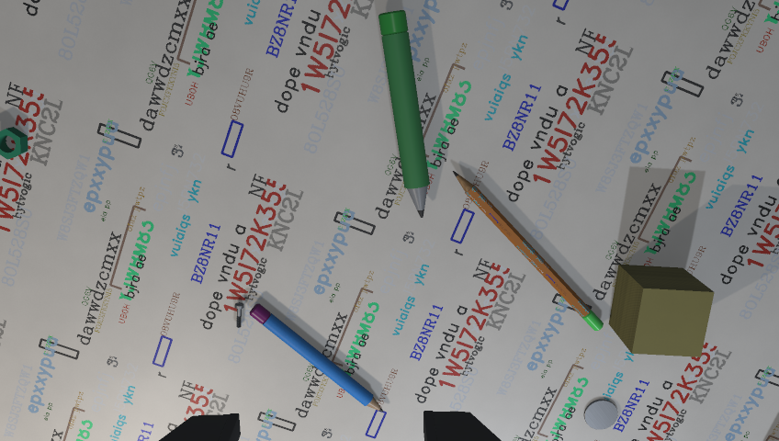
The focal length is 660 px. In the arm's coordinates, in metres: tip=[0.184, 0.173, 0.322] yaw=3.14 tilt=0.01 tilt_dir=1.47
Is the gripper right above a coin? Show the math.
Coin: pixel (601, 414)
Spot straight below the gripper: (367, 152)
Offset right in the image ≈ 0.155 m
Offset up in the image ≈ -0.182 m
Image right, in the arm's axes = (cos(yaw), sin(yaw)) = (cos(3.14), sin(3.14)) = (-1.000, 0.002)
Image up, in the arm's axes = (-sin(yaw), cos(yaw)) = (-0.002, -1.000)
Move = offset right * image right + offset up * image up = 0.155 * (-1.000, 0.002) + (-0.182) * (-0.002, -1.000) = (-0.155, 0.182) m
New position = tip + move = (0.184, 0.173) + (-0.155, 0.182) = (0.029, 0.355) m
Distance to move = sqrt((-0.155)^2 + 0.182^2) = 0.239 m
Lined up (within 0.02 m)? 0.239 >= 0.02, so no
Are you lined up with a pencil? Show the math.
Pencil: pixel (529, 253)
Spot straight below the gripper: (367, 152)
Offset right in the image ≈ 0.100 m
Offset up in the image ≈ -0.063 m
Image right, in the arm's axes = (cos(yaw), sin(yaw)) = (cos(3.14), sin(3.14)) = (-1.000, 0.002)
Image up, in the arm's axes = (-sin(yaw), cos(yaw)) = (-0.002, -1.000)
Move = offset right * image right + offset up * image up = 0.100 * (-1.000, 0.002) + (-0.063) * (-0.002, -1.000) = (-0.100, 0.063) m
New position = tip + move = (0.184, 0.173) + (-0.100, 0.063) = (0.084, 0.236) m
Distance to move = sqrt((-0.100)^2 + 0.063^2) = 0.118 m
Lined up (within 0.02 m)? 0.118 >= 0.02, so no
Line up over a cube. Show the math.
Cube: pixel (660, 310)
Spot straight below the gripper: (367, 152)
Offset right in the image ≈ 0.170 m
Offset up in the image ≈ -0.089 m
Image right, in the arm's axes = (cos(yaw), sin(yaw)) = (cos(3.14), sin(3.14)) = (-1.000, 0.002)
Image up, in the arm's axes = (-sin(yaw), cos(yaw)) = (-0.002, -1.000)
Move = offset right * image right + offset up * image up = 0.170 * (-1.000, 0.002) + (-0.089) * (-0.002, -1.000) = (-0.170, 0.089) m
New position = tip + move = (0.184, 0.173) + (-0.170, 0.089) = (0.014, 0.262) m
Distance to move = sqrt((-0.170)^2 + 0.089^2) = 0.192 m
Already lined up (within 0.02 m)? 0.192 >= 0.02, so no
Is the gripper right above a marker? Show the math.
Marker: pixel (405, 105)
Spot straight below the gripper: (367, 152)
Offset right in the image ≈ 0.022 m
Offset up in the image ≈ 0.030 m
Image right, in the arm's axes = (cos(yaw), sin(yaw)) = (cos(3.14), sin(3.14)) = (-1.000, 0.002)
Image up, in the arm's axes = (-sin(yaw), cos(yaw)) = (-0.002, -1.000)
Move = offset right * image right + offset up * image up = 0.022 * (-1.000, 0.002) + 0.030 * (-0.002, -1.000) = (-0.022, -0.030) m
New position = tip + move = (0.184, 0.173) + (-0.022, -0.030) = (0.162, 0.143) m
Distance to move = sqrt((-0.022)^2 + (-0.030)^2) = 0.037 m
Lined up (within 0.02 m)? 0.037 >= 0.02, so no
